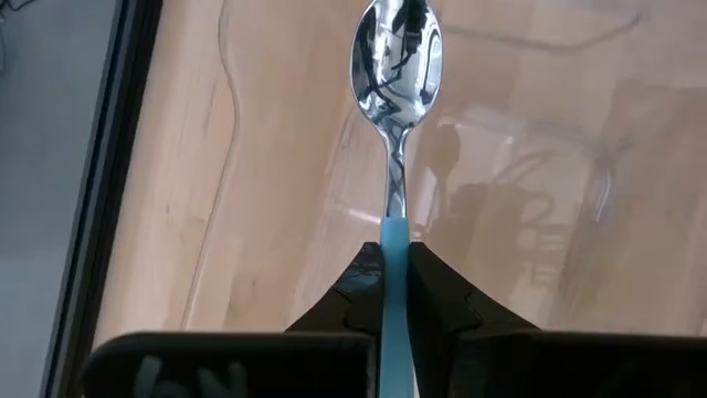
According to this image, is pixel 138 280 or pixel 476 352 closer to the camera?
pixel 476 352

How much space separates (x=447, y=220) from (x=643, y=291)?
9.2 centimetres

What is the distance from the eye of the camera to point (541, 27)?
17.6 cm

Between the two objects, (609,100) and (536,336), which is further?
(609,100)

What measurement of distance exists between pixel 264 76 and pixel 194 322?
17.3 cm

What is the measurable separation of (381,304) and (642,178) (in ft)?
0.522

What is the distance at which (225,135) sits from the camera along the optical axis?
239mm

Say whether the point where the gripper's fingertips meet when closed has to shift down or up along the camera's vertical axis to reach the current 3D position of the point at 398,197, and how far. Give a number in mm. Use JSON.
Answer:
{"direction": "up", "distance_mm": 21}

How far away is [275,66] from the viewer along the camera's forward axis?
227 mm

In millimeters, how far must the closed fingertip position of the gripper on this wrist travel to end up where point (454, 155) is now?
101

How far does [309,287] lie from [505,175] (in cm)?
12.8

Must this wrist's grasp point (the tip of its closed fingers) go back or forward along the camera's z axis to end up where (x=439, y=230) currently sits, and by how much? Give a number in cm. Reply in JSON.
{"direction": "forward", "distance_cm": 8.2}

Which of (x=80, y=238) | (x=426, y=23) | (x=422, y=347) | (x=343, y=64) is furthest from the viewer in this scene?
(x=80, y=238)

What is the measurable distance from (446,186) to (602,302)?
9.1cm

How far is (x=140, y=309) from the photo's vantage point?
0.864ft

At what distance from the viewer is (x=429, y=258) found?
0.306 ft

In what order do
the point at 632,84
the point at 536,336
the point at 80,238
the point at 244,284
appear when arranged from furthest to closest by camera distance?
1. the point at 80,238
2. the point at 244,284
3. the point at 632,84
4. the point at 536,336

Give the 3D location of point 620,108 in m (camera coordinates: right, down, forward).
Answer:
(0.123, -0.044, 0.165)

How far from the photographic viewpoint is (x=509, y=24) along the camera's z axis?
18.1 centimetres

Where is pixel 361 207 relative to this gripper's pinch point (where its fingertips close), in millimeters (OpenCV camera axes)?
(-7, -16, 97)

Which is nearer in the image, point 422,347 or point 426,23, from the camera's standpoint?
point 422,347

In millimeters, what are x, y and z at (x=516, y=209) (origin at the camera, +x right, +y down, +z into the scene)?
(80, 3, 179)

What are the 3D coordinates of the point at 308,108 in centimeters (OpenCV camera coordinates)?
(-2.9, -5.7, 21.9)

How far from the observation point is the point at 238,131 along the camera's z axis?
0.236 m

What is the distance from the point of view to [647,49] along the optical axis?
0.530ft

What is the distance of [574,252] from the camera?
17.0 centimetres

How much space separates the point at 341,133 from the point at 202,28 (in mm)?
132
